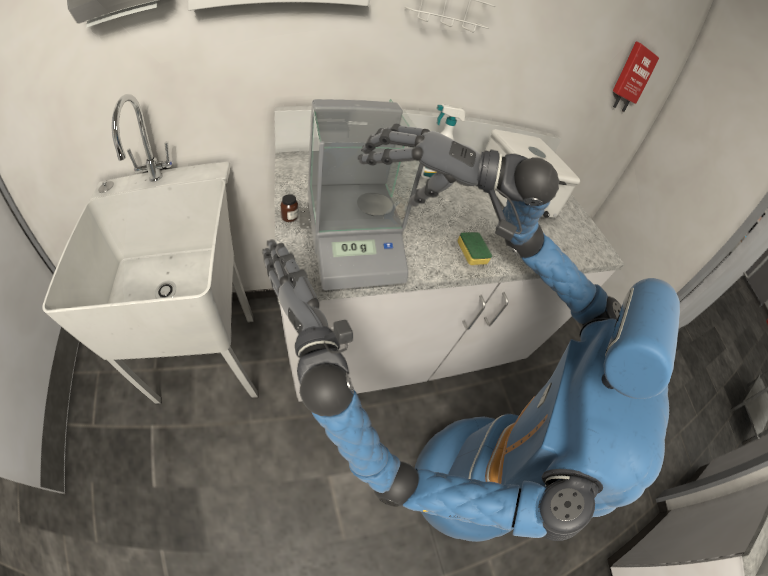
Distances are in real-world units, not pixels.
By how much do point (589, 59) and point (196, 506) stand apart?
248.7 centimetres

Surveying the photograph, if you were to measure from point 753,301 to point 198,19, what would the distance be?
7333 millimetres

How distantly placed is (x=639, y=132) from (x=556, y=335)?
134.9 cm

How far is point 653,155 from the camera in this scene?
1.316m

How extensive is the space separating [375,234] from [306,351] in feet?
1.297

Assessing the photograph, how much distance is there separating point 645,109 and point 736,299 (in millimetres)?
4367

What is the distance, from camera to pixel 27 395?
2.573 ft

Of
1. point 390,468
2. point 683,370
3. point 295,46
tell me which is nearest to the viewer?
point 390,468

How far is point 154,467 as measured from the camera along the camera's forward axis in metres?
1.080

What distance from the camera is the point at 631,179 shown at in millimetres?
1503

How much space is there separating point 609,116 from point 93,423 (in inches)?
116.19

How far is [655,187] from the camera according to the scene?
1352mm

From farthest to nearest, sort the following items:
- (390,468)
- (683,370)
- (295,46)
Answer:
(683,370) > (295,46) > (390,468)

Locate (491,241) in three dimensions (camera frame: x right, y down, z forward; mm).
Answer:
(317, -137, 937)

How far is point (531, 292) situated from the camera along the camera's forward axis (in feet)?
3.329

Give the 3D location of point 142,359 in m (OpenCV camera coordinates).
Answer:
(-1.242, 0.368, 1.365)

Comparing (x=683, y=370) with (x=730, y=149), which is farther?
(x=683, y=370)

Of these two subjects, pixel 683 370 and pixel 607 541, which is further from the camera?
pixel 683 370

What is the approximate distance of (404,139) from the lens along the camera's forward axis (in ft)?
1.419

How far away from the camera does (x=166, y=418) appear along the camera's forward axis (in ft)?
4.040

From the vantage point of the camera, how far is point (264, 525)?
3.481 feet

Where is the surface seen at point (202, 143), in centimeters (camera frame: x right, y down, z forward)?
(-63.0, -50.1, 95.7)

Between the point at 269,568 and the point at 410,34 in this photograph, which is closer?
the point at 410,34
